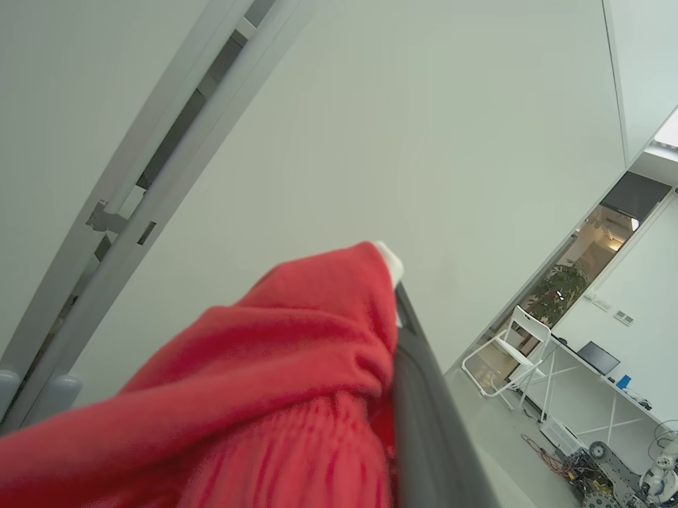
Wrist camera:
1. Which sits further from the lens, pixel column 543, row 168 or pixel column 192, row 180?
pixel column 543, row 168
2. Depth to pixel column 416, row 144, please.
~568 mm
3. How far apart, point to point, are pixel column 266, row 63 and pixel column 550, row 358?
~3834 mm
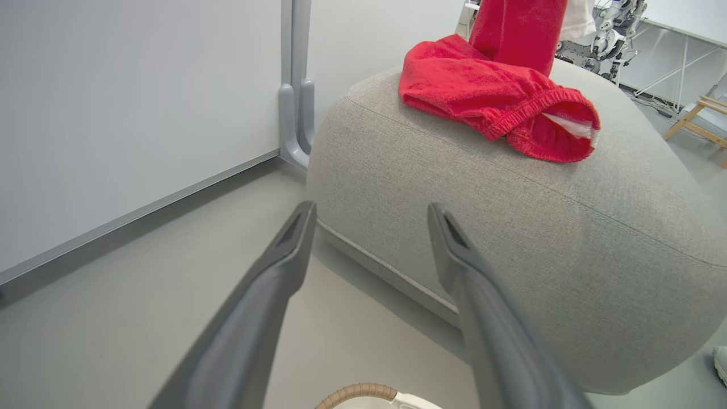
4. Which sits further from the lens, pixel column 583, row 56 or pixel column 622, row 378?
pixel column 583, row 56
5. Depth to pixel column 642, row 354, please.
~283 mm
6. How far apart, point to point, are pixel column 619, row 222 and pixel column 622, row 378?
~199 mm
